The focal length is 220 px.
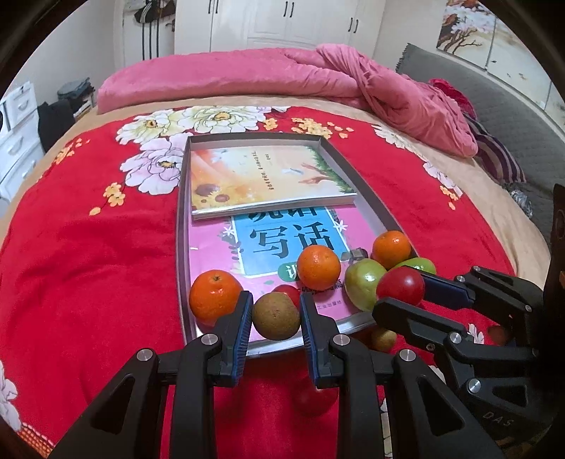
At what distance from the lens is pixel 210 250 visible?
199 millimetres

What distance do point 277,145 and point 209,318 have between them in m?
0.284

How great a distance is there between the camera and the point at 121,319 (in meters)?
0.143

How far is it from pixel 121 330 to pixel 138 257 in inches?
2.95

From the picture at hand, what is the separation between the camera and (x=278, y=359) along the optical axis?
150 millimetres

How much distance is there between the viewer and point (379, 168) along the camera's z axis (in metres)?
0.340

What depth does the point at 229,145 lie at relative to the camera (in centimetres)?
30.4

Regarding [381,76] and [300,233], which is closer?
[300,233]

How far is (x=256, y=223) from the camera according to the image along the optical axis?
0.227 m

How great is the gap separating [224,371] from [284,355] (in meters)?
0.100

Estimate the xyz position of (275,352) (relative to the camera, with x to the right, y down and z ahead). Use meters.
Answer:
(-0.002, 0.069, 0.125)

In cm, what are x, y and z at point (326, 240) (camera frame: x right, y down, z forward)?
(5.1, -0.1, 22.7)

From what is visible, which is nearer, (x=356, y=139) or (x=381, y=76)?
(x=356, y=139)

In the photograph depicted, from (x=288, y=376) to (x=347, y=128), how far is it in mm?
464

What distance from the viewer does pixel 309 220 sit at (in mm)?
240

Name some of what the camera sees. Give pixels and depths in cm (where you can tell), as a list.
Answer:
- red flowered blanket [88, 247]
- red tomato [312, 399]: 12.3 cm
- brown kiwi [276, 320]: 10.3 cm
- grey tray [182, 226]: 18.6 cm
- pink duvet [247, 78]: 51.3 cm

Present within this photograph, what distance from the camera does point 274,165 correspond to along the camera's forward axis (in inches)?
11.41

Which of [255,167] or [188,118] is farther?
[188,118]
